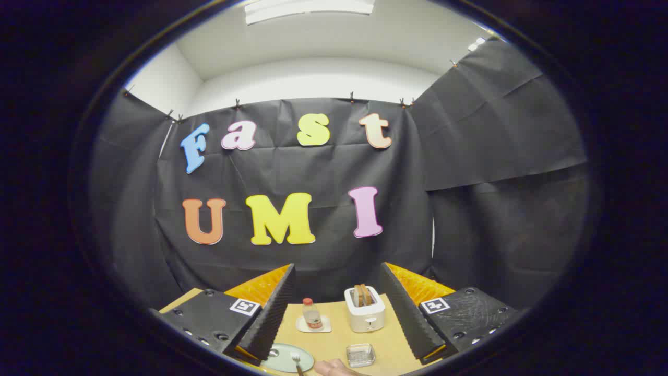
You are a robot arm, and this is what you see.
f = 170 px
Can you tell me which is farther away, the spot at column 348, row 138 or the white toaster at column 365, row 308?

spot at column 348, row 138

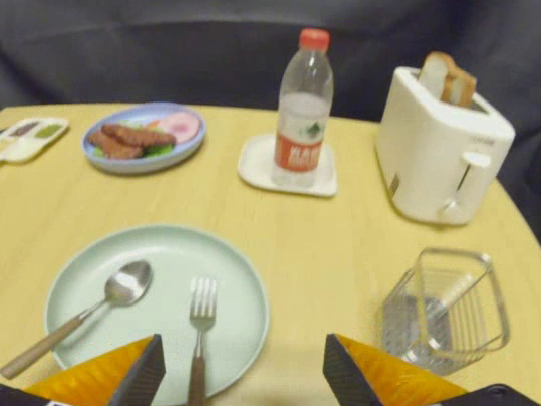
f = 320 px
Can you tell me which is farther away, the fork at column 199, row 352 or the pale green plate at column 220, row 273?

pale green plate

